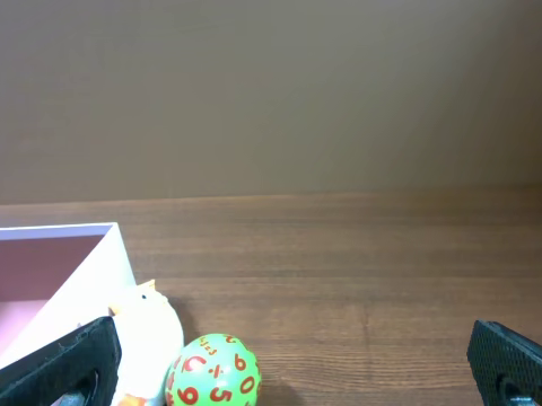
In the real scene, the green numbered ball located at (x=213, y=372) and the white duck located at (x=145, y=337) are separated by 6.9 centimetres, point to point.
Measured from the camera, the farther of the white duck located at (x=145, y=337) and the green numbered ball located at (x=213, y=372) is the white duck.
In the comparison between the spot at pixel (x=539, y=32) and the spot at pixel (x=77, y=158), the closer to the camera is the spot at pixel (x=539, y=32).
The camera's distance to the spot at pixel (x=314, y=148) comes out to 60.6 centimetres.
The spot at pixel (x=164, y=173) appears at a camera distance of 64.6 centimetres.
Of the spot at pixel (x=122, y=209) and the spot at pixel (x=506, y=310), the camera is farther from the spot at pixel (x=122, y=209).
The spot at pixel (x=107, y=213) is at a depth of 62.3 centimetres.
